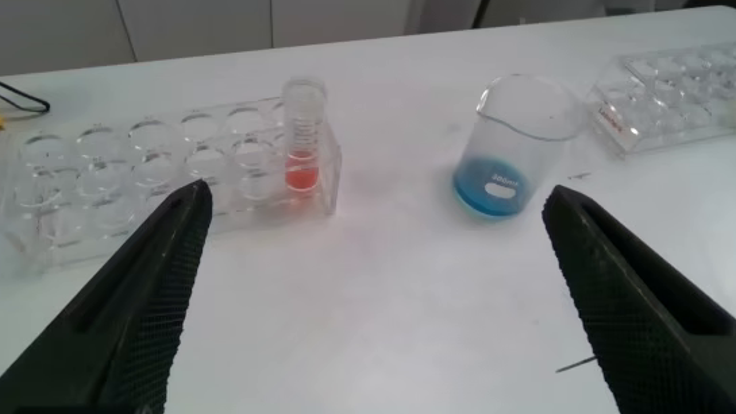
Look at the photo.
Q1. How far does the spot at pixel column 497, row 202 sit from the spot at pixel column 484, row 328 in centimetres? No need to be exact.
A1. 11 cm

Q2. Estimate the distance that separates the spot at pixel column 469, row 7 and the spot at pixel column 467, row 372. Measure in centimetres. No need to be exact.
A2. 120 cm

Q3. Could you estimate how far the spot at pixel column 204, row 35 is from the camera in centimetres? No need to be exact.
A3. 121 cm

